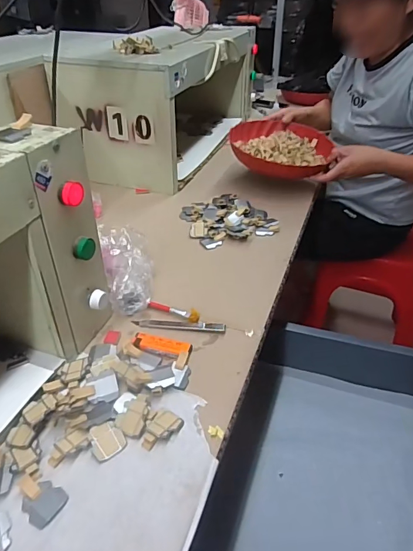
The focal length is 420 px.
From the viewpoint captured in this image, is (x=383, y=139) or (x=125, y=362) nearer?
(x=125, y=362)

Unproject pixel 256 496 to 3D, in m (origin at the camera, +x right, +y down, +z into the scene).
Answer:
(0.077, 0.337, 0.664)

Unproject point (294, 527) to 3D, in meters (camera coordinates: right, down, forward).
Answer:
(0.129, 0.369, 0.640)

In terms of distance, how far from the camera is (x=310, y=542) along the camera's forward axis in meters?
0.627

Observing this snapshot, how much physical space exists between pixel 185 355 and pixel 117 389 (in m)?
0.096

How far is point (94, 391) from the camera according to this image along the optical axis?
1.674 ft

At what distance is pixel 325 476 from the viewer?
0.688m

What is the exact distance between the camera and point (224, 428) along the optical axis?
483 millimetres

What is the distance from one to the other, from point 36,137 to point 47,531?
38.4 cm

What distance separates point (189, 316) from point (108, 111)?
526mm

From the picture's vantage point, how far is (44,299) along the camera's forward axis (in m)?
0.488

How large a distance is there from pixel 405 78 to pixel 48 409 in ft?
3.018

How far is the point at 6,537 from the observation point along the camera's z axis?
0.398 metres

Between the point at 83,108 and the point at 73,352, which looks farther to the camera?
the point at 83,108

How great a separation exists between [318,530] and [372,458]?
0.150 m

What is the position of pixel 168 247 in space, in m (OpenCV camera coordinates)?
(-0.070, -0.051, 0.760)

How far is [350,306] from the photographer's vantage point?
5.527ft

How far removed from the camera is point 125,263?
0.617 meters

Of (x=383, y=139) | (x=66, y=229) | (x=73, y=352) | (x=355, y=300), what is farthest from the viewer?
(x=355, y=300)

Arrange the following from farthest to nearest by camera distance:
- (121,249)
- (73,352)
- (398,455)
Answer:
(398,455)
(121,249)
(73,352)

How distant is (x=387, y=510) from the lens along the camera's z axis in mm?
650

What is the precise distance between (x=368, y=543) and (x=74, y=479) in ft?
1.456

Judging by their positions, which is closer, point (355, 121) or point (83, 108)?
point (83, 108)
